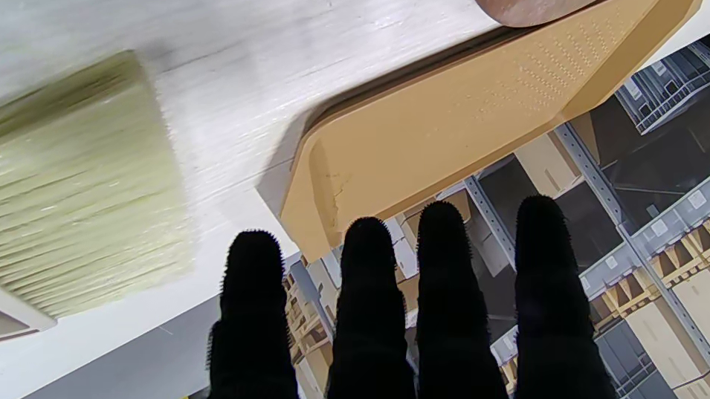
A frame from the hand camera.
Q1. distance from camera to point (x=653, y=133)? Use millimetres. Leave out the unit.
A1. 542

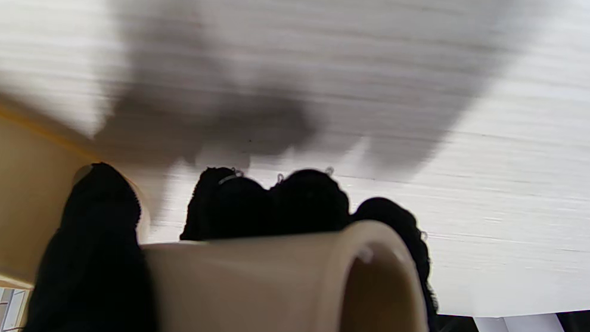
Q2. distance from camera to point (x=465, y=191)? Use millimetres. Leave out the unit.
A2. 140

